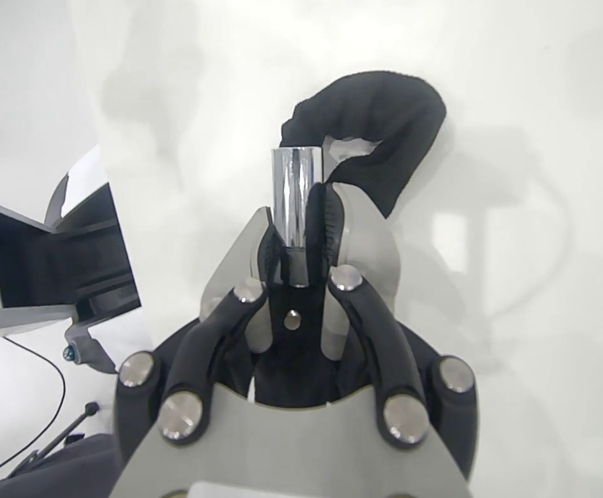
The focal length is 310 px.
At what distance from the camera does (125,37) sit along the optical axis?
223 millimetres

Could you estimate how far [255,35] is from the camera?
175mm

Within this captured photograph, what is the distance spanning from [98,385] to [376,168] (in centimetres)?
178.7

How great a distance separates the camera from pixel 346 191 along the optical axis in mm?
113

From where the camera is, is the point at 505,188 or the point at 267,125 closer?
the point at 505,188

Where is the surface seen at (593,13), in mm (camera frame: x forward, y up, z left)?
(112, 98, -125)

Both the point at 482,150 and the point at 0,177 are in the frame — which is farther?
the point at 0,177

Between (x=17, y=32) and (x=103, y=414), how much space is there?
2.21m

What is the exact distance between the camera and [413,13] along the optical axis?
13.9cm

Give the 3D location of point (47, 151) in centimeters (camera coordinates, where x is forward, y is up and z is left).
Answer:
(143.5, 49.9, 132.4)

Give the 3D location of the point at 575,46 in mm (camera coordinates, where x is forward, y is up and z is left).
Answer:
(117, 85, -117)

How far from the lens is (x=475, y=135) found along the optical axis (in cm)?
13.8

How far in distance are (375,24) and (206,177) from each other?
0.14 m

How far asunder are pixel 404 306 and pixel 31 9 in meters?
2.46

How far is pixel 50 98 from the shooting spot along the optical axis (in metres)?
1.39

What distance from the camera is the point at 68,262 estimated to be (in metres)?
0.69

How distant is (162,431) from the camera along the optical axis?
58mm

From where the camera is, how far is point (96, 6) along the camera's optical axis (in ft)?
0.77

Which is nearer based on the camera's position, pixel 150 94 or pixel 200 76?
pixel 200 76

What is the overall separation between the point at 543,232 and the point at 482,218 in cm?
2.4

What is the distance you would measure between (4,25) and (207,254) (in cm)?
267.3

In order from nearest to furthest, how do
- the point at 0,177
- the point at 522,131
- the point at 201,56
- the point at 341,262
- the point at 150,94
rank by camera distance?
the point at 341,262 → the point at 522,131 → the point at 201,56 → the point at 150,94 → the point at 0,177

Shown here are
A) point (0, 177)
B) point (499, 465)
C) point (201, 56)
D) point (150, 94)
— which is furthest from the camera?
point (0, 177)
